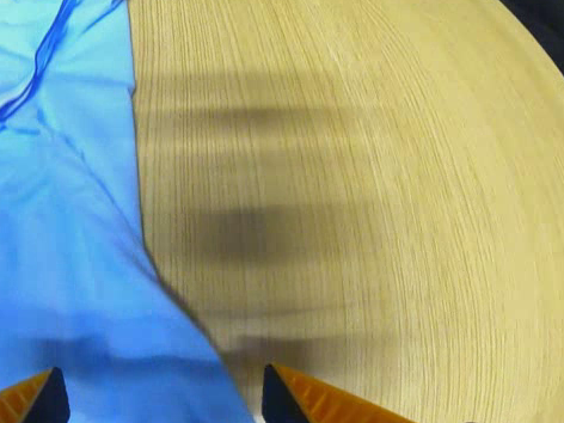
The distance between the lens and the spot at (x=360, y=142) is 9.5 inches.
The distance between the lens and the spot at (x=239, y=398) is 6.4 inches.
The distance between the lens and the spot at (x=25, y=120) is 7.8 inches.
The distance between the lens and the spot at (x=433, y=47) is 12.0 inches.
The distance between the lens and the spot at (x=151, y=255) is 7.6 inches.
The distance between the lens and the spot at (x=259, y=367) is 7.0 inches.
